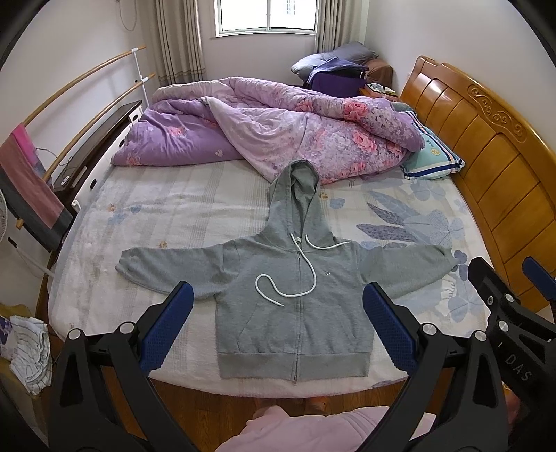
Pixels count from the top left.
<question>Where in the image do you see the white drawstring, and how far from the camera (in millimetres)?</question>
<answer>289,296, 583 mm</answer>
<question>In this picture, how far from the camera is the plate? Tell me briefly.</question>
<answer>There isn't a plate in this view.</answer>
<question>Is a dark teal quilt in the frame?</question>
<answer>no</answer>
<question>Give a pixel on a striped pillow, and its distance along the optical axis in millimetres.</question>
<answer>434,160, 870 mm</answer>
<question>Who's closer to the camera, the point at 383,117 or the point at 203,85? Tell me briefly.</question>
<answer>It looks like the point at 383,117 is nearer.</answer>
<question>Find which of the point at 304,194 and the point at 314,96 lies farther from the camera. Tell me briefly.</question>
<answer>The more distant is the point at 314,96.</answer>
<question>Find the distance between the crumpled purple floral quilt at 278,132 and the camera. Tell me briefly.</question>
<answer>Maybe 863 mm.</answer>
